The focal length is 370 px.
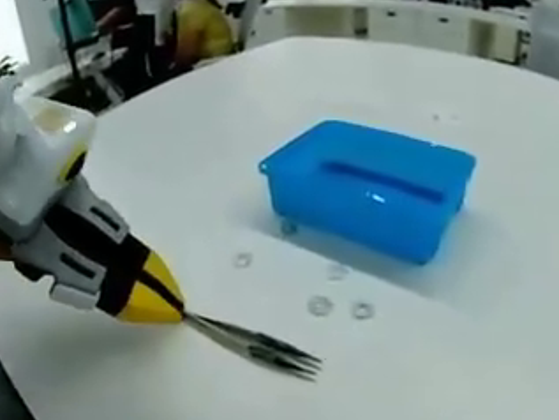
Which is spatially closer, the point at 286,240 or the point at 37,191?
the point at 37,191

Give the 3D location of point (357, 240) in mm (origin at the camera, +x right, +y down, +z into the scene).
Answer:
(66, 26, 311)

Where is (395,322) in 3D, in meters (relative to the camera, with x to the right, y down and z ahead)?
(0.080, 0.077, 0.240)

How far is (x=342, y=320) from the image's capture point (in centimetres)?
24.8

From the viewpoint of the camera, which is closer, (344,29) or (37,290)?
(37,290)

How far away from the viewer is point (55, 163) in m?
0.17

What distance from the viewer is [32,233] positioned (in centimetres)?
19.1

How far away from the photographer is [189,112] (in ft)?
2.14

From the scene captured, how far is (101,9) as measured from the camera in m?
2.01

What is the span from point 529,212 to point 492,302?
5.63 inches

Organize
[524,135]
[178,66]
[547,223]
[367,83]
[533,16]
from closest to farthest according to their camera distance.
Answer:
1. [547,223]
2. [524,135]
3. [367,83]
4. [533,16]
5. [178,66]

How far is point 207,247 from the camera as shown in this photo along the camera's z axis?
1.093ft

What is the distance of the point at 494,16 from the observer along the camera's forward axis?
2.02 meters

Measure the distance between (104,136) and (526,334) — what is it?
70.2 cm

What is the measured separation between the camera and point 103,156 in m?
0.56

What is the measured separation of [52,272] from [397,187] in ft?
1.03

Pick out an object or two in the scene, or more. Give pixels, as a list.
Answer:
- blue container [371, 187]

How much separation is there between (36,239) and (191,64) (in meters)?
2.04
